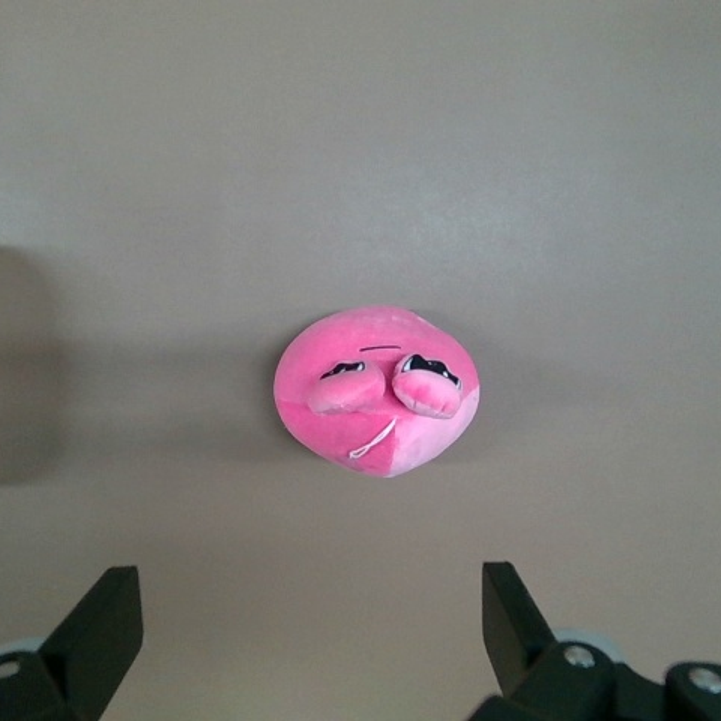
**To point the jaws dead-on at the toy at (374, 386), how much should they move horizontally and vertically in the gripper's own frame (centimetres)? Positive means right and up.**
(+3.1, +1.2)

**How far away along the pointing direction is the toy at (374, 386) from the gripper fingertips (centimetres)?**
26.6

